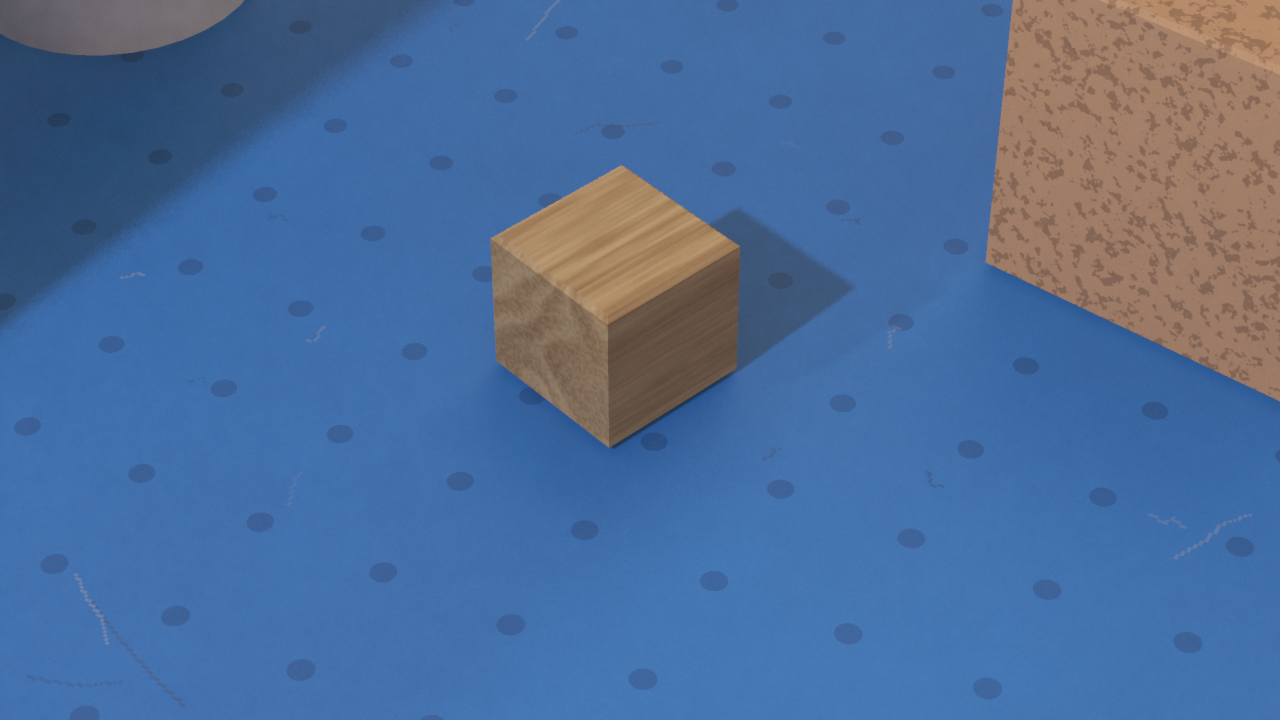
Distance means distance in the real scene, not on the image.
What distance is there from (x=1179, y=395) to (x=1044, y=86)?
1.99 inches

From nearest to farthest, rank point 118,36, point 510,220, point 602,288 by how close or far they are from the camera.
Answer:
point 602,288 < point 510,220 < point 118,36

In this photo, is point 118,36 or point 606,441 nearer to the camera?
point 606,441

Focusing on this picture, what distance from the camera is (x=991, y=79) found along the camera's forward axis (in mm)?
487

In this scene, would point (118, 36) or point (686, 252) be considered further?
point (118, 36)

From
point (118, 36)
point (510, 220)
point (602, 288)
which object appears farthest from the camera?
point (118, 36)

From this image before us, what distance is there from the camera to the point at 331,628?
0.394 meters

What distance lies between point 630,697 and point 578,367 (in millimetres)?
54

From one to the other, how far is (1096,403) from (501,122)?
11.4 centimetres

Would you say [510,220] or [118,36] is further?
[118,36]

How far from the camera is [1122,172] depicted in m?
0.421

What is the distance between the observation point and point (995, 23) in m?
0.499

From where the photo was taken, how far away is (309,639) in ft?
1.286

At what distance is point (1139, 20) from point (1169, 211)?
0.031m

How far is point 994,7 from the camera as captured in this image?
1.649 feet

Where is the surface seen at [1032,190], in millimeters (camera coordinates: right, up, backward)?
(60, 26, -435)

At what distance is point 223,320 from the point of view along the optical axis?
44.1 cm

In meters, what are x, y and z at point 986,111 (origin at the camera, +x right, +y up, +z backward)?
(0.058, 0.042, -0.480)

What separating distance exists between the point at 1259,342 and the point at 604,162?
11.2 centimetres

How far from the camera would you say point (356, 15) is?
0.501 m

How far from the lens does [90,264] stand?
17.76 inches

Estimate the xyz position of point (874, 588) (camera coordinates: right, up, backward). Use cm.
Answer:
(3.3, -3.2, -39.9)
